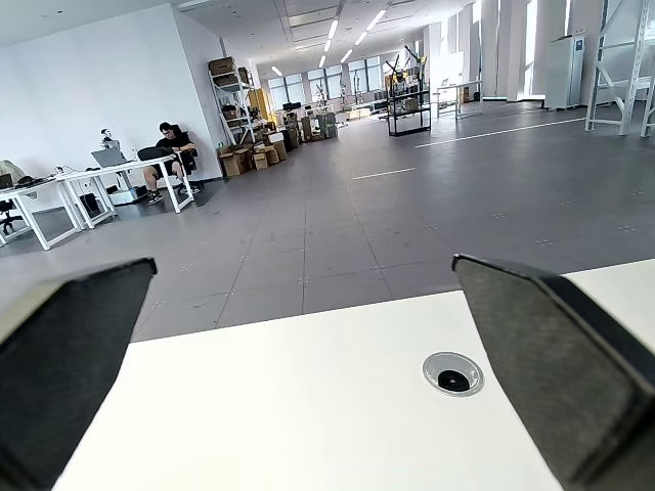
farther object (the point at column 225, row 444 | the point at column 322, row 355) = The point at column 322, row 355.
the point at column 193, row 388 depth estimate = 16 inches.
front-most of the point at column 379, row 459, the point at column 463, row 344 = The point at column 379, row 459.
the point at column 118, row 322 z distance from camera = 3 inches.
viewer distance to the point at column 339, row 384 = 14 inches.
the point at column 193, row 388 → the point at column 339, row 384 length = 8 inches.
